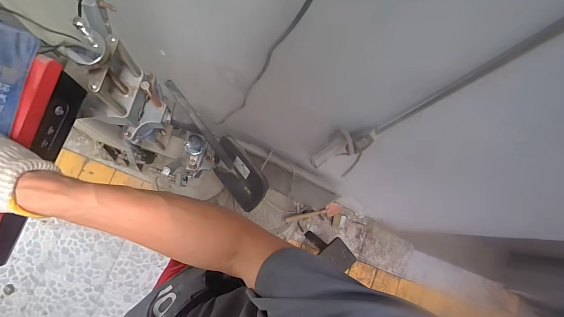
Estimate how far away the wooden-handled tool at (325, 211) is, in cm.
153.3
